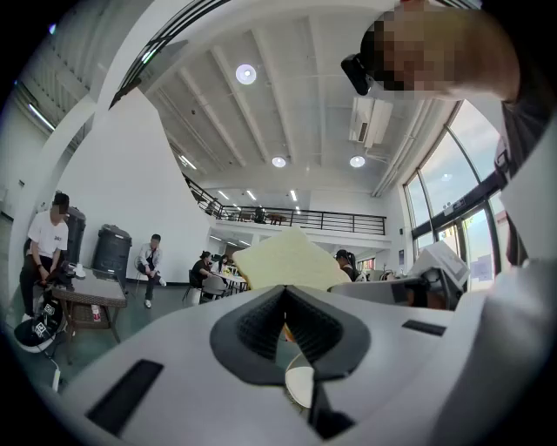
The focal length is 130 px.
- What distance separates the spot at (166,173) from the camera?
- Approximately 235.1 cm
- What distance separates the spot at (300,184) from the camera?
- Approximately 603.1 cm
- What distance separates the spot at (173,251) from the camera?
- Approximately 276.0 cm
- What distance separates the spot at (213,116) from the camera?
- Approximately 416.4 cm
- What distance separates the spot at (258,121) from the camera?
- Approximately 455.3 cm
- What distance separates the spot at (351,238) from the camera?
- Approximately 445.0 cm
